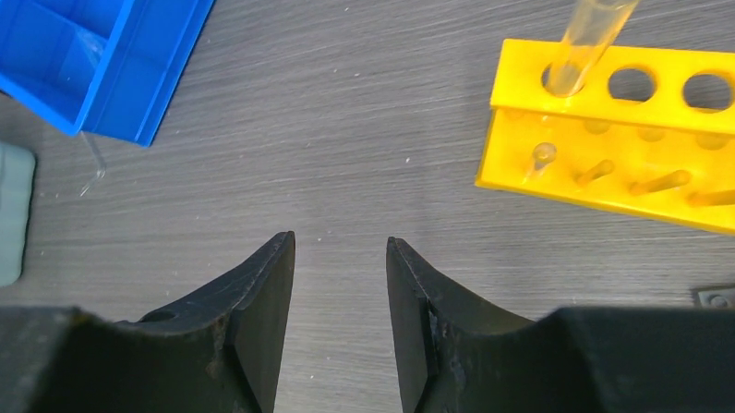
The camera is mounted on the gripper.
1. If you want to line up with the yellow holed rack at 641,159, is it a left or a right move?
Aligning the TCP with the yellow holed rack requires a shift to the right.
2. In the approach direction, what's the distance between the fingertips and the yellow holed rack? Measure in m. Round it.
The approach depth from the fingertips to the yellow holed rack is about 0.10m.
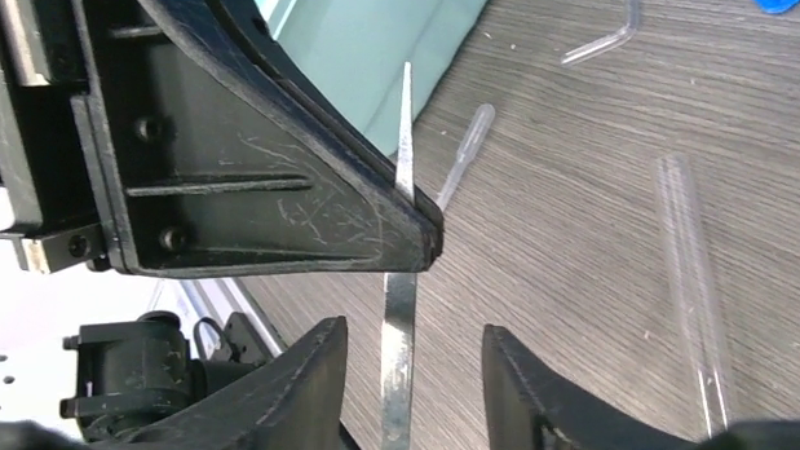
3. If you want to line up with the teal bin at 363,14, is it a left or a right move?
Aligning the TCP with the teal bin at 363,14 requires a shift to the left.
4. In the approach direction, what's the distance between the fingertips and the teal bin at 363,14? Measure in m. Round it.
The approach depth from the fingertips to the teal bin at 363,14 is about 0.25m.
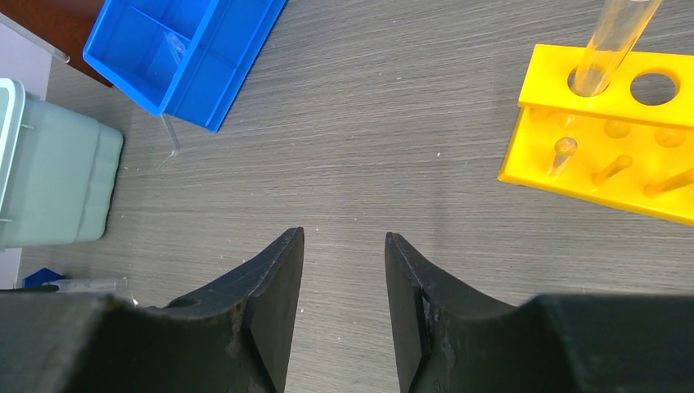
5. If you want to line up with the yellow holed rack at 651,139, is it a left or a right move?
Aligning the TCP with the yellow holed rack requires a shift to the right.
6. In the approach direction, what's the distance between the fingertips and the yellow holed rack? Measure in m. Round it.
The approach depth from the fingertips to the yellow holed rack is about 0.11m.
